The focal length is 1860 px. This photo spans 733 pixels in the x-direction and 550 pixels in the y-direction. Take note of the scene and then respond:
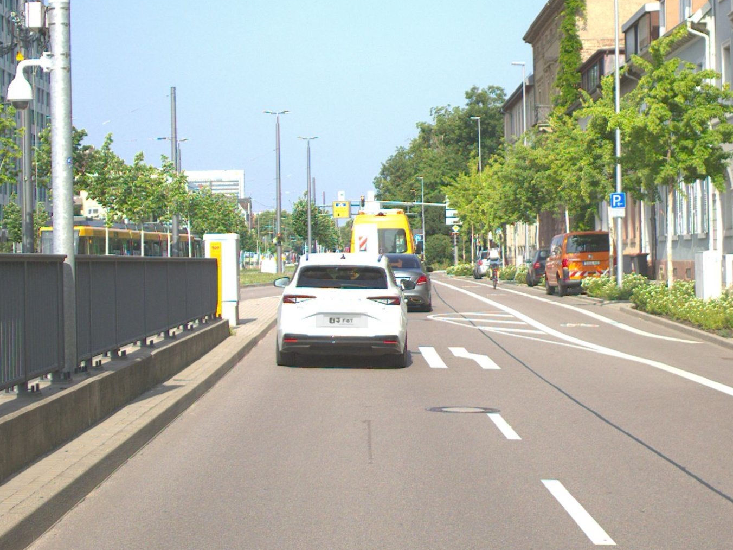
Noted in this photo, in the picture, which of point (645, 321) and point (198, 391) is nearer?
point (198, 391)

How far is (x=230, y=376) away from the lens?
74.0 ft

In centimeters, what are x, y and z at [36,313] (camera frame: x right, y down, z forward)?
(-232, 27, 1308)

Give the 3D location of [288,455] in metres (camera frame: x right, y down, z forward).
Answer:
(-0.62, 1.42, 14.74)

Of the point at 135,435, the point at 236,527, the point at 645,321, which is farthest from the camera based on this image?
the point at 645,321

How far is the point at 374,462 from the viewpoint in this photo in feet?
46.7

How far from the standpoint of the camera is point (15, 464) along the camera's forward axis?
11231mm

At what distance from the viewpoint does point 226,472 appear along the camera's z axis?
13.4 metres

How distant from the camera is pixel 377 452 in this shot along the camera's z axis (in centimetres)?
1493

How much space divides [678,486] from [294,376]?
37.8ft

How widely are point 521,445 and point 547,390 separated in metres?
6.77

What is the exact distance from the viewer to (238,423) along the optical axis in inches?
682

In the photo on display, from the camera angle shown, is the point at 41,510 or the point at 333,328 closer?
the point at 41,510

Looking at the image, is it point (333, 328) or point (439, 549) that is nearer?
point (439, 549)

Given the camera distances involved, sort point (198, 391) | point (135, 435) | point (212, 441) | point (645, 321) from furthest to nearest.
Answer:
point (645, 321) > point (198, 391) > point (212, 441) > point (135, 435)

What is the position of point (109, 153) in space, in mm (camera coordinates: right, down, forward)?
(-8048, -3780, 58283)

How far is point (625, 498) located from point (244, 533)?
3.09 m

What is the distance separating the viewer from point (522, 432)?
55.7 feet

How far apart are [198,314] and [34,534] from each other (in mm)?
15546

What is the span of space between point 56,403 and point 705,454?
5528mm

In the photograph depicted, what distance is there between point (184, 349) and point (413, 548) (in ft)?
37.4

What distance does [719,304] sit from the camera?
38768 mm

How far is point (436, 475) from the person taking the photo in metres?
13.4
